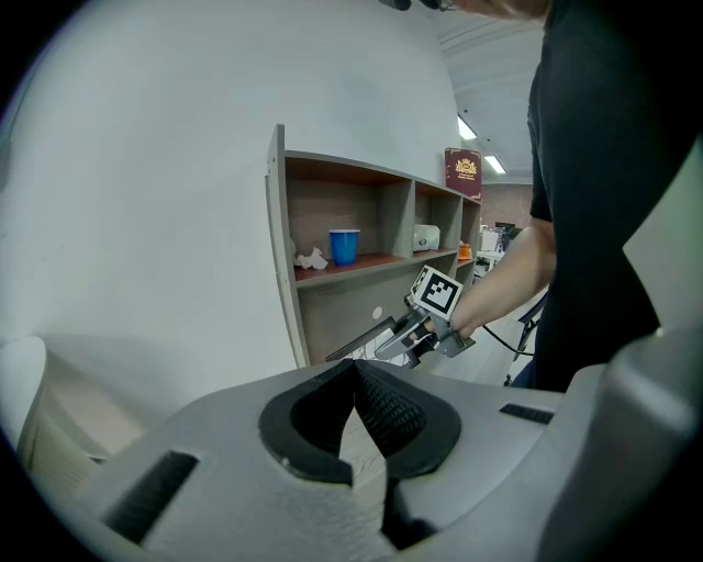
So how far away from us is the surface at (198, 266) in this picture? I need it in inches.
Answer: 10.9 inches.
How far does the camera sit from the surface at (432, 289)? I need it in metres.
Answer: 0.251 metres.
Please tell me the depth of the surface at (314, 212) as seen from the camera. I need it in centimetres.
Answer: 38.7 centimetres.
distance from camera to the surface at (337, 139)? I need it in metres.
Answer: 0.354 metres.
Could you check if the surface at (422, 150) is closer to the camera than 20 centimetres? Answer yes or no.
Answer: No.
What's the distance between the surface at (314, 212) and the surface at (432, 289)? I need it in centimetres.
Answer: 31.6 centimetres.
